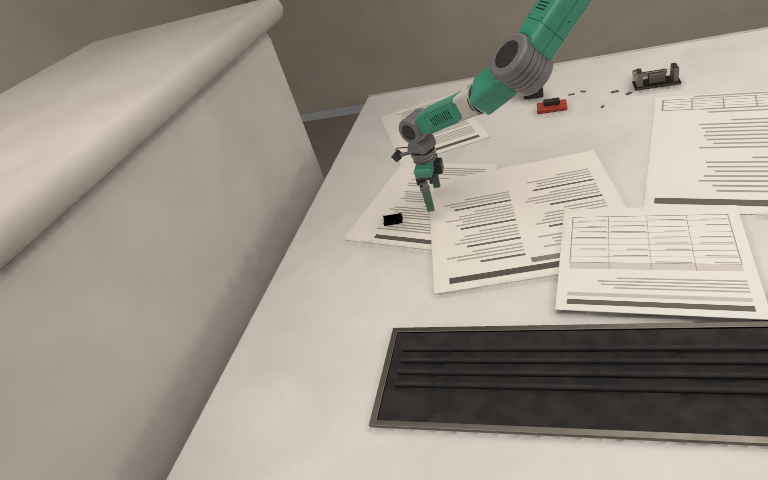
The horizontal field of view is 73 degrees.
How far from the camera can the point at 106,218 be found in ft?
3.485

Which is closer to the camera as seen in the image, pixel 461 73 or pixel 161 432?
pixel 161 432

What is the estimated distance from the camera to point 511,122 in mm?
1808

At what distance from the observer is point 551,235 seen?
1.286 meters

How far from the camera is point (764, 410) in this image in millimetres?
828

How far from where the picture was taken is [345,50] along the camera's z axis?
158.15 inches

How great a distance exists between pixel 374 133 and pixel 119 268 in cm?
117.9

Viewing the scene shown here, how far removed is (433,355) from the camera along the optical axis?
1.087 m

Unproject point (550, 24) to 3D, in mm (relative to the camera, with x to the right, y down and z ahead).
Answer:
(332, -430, 1029)

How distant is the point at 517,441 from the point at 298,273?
2.509ft

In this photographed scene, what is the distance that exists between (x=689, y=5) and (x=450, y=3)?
155.1 centimetres

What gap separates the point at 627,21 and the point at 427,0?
1.367 meters

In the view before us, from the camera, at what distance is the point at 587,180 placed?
1423 mm

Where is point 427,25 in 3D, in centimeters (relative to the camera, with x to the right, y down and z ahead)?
(31.8, -156.9, 377.0)

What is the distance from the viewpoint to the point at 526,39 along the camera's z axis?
1043 mm

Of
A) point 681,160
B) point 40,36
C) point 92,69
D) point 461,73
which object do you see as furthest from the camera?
point 461,73

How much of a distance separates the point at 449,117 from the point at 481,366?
0.583 m

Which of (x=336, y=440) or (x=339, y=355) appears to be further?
(x=339, y=355)

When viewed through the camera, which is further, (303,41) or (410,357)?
(303,41)

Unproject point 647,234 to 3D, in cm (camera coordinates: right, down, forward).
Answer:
(61.2, -1.3, 119.7)

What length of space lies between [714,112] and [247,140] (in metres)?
1.400

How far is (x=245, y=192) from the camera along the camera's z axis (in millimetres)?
1548

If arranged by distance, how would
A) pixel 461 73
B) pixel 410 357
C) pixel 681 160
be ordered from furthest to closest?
pixel 461 73 → pixel 681 160 → pixel 410 357
